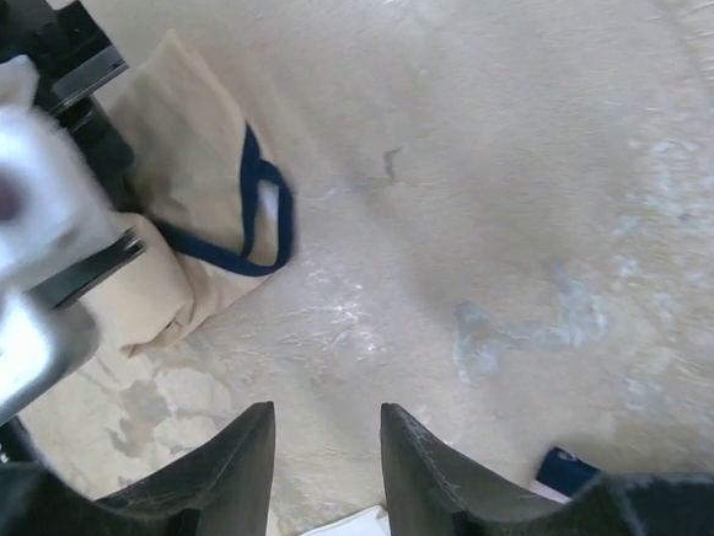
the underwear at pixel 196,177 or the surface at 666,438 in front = the surface at 666,438
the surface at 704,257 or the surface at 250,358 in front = the surface at 704,257
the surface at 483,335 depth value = 213 mm
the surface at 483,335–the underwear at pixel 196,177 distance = 141 mm
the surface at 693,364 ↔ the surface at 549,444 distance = 60 mm
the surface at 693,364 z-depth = 194 mm
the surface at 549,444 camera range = 213 mm
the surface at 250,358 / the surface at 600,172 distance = 163 mm
